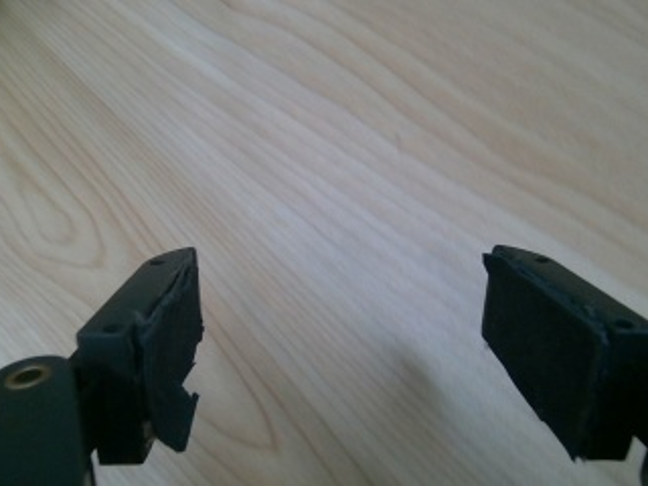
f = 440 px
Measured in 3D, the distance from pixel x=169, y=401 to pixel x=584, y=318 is 0.070m.
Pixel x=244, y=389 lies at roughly 0.123m from the camera.
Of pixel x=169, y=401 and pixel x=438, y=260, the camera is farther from pixel x=438, y=260.
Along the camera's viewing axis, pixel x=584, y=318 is 0.070m out.
